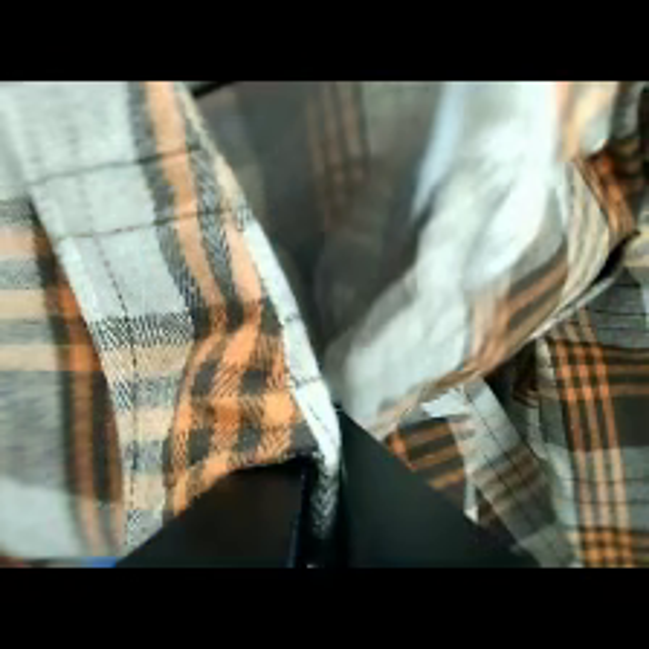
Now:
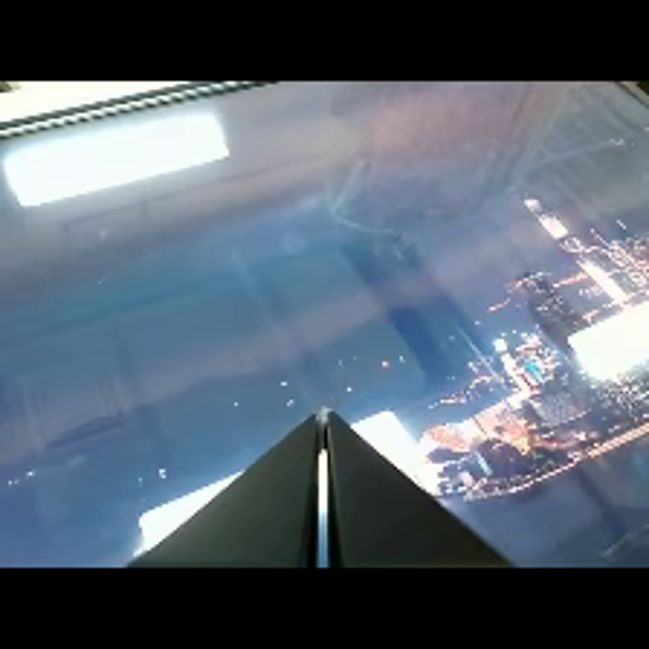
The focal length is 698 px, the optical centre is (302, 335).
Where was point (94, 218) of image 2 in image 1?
out of view
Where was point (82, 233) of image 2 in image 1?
out of view
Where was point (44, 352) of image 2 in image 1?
out of view
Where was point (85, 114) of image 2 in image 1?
out of view
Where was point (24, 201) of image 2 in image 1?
out of view
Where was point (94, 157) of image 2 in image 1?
out of view
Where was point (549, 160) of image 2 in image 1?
out of view
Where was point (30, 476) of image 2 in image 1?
out of view
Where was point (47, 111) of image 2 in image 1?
out of view
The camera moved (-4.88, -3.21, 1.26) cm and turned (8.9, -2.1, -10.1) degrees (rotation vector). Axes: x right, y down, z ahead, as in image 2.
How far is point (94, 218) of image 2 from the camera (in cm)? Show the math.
Same point in image 1: out of view, so can't triangulate
Estimated depth ≈ 73.9 cm
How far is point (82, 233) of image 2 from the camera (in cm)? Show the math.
Same point in image 1: out of view, so can't triangulate
Estimated depth ≈ 72.5 cm
